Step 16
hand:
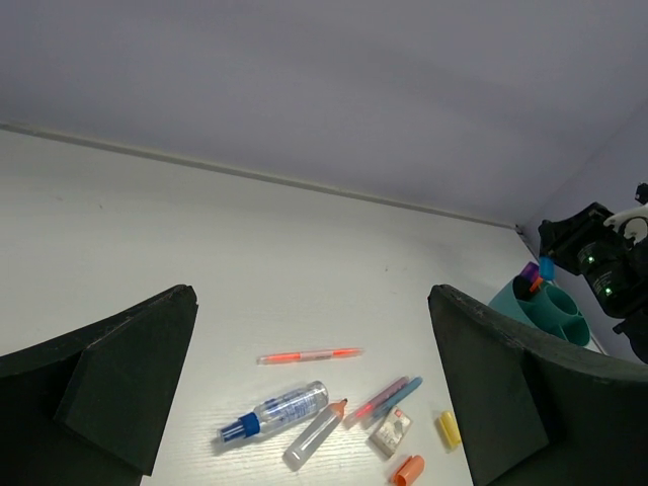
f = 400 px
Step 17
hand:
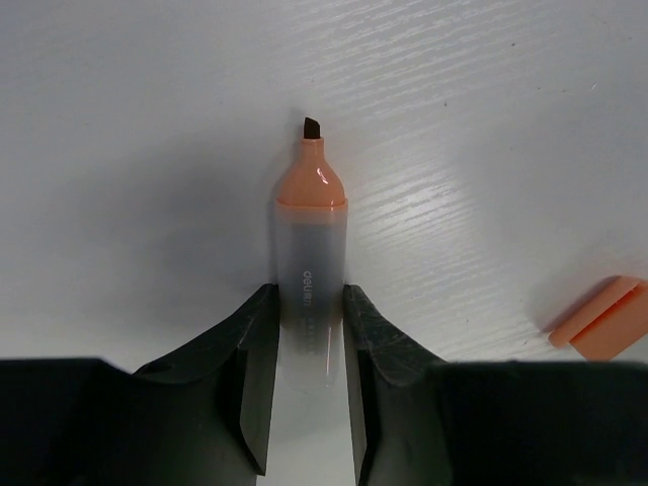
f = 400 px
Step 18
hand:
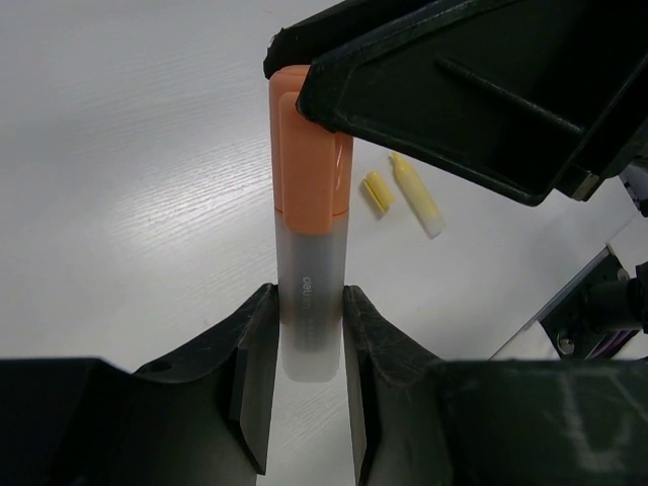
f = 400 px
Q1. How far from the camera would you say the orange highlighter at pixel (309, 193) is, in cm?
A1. 11.7 cm.

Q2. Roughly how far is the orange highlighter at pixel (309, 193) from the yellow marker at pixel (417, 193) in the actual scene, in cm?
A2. 34.3 cm.

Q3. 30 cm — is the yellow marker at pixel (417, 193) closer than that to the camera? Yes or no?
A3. No.

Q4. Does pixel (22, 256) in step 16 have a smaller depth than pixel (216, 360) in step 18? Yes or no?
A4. No.

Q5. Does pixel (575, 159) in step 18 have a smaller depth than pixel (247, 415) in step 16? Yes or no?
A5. Yes.

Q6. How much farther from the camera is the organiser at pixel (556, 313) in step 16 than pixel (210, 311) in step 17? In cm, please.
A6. 47.6 cm.

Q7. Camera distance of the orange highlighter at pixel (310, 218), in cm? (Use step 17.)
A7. 12.5 cm.

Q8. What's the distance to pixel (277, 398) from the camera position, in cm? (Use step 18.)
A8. 33.1 cm.

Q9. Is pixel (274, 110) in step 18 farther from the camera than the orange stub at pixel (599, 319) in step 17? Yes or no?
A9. No.

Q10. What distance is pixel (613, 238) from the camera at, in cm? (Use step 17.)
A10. 14.8 cm.

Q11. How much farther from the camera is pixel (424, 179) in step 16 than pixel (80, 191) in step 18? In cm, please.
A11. 57.0 cm.

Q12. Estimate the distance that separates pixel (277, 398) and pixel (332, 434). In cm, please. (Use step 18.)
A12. 6.0 cm.

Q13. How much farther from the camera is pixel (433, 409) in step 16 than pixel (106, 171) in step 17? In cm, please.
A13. 41.7 cm.

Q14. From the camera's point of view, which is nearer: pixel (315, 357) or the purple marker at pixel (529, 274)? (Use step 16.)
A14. Pixel (315, 357).

